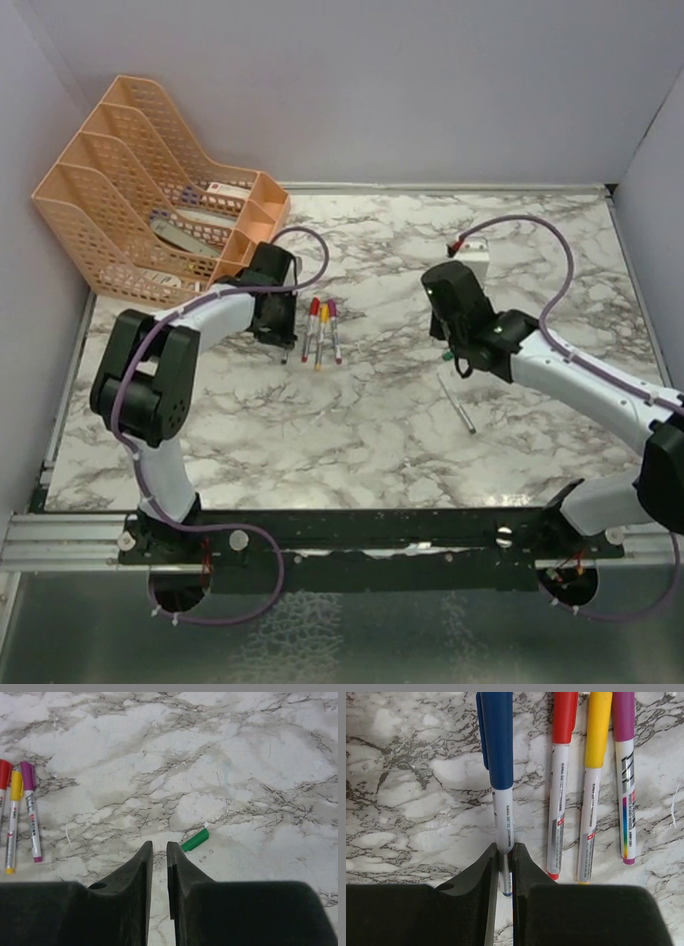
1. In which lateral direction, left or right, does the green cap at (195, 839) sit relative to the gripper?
right
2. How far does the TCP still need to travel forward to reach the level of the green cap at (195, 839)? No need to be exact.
74 millimeters
